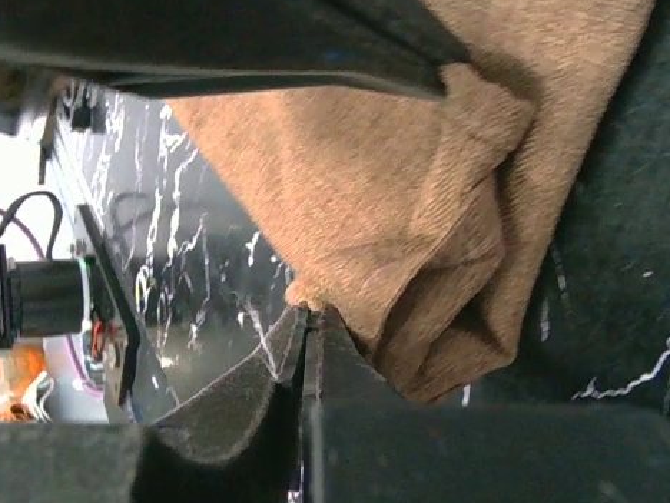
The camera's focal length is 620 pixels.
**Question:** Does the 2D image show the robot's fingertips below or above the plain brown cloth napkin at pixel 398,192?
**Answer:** below

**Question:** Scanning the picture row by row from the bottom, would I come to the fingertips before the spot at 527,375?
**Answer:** no

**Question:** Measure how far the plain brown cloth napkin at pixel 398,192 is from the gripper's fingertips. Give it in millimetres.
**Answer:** 38mm

